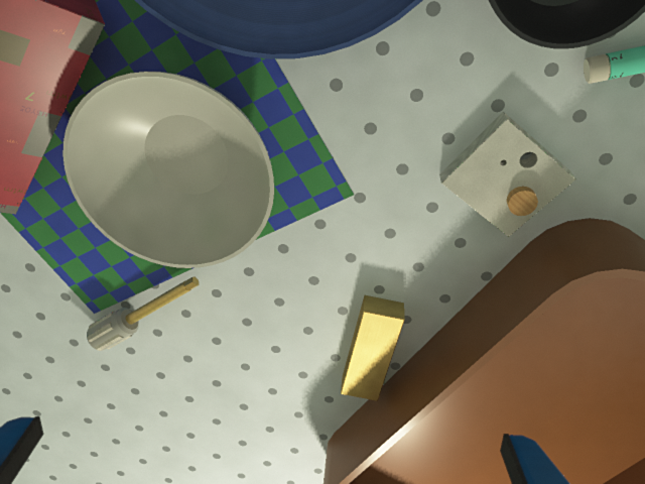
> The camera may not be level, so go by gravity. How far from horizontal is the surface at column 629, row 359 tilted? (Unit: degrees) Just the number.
0
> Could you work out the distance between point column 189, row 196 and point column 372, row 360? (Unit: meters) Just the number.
0.215
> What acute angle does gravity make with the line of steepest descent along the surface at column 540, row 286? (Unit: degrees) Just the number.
0
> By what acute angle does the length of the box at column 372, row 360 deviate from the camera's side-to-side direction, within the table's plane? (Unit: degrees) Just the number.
80
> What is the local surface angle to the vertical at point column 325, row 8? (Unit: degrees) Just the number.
66
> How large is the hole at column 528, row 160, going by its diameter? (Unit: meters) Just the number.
0.012
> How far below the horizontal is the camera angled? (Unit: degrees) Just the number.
58
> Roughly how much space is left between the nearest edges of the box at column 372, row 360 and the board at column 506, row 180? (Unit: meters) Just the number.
0.109
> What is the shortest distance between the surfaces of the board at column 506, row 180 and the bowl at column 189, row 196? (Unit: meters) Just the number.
0.124
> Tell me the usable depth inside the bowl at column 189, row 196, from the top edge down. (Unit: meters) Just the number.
0.043
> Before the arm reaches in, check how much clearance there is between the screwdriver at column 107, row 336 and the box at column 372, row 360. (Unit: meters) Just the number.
0.144
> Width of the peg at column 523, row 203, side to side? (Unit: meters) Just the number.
0.021
